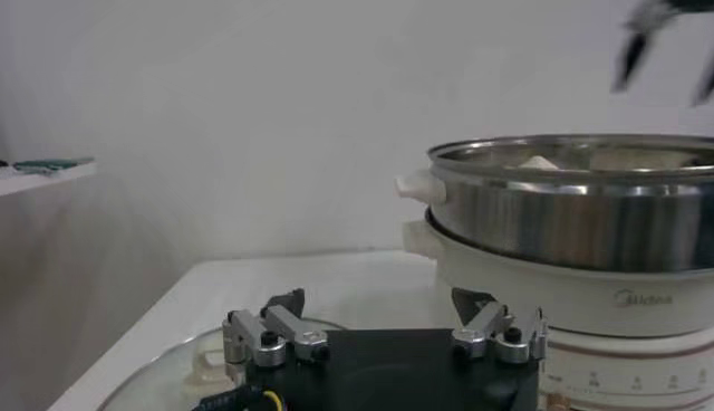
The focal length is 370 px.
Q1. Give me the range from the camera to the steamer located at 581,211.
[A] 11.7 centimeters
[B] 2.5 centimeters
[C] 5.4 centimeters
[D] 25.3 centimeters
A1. [D]

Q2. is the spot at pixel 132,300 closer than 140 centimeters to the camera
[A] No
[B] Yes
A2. [B]

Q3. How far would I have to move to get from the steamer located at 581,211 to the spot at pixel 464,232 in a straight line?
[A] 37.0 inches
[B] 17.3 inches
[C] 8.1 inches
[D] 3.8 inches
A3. [D]

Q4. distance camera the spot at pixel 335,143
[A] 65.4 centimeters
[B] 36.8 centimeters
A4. [A]

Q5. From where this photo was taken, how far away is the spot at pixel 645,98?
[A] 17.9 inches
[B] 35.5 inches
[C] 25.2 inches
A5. [C]

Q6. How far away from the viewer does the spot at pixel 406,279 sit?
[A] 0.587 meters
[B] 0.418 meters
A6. [A]

